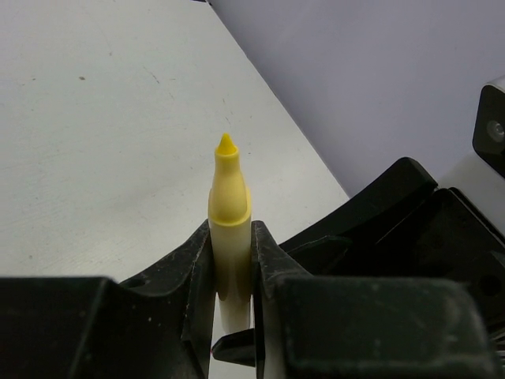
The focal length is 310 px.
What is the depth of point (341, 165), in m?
0.71
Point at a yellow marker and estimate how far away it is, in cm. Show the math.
Position in the image: (229, 197)
Opposite edges: (210, 233), (250, 233)
Size in pixels = 250 - 210 = 40 px
Actual size ≈ 1.4 cm
Distance from the camera = focal length × actual size / size in pixels = 310 × 1.4 / 40 = 10.8 cm
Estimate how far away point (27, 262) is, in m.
0.27
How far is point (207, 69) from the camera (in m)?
0.57
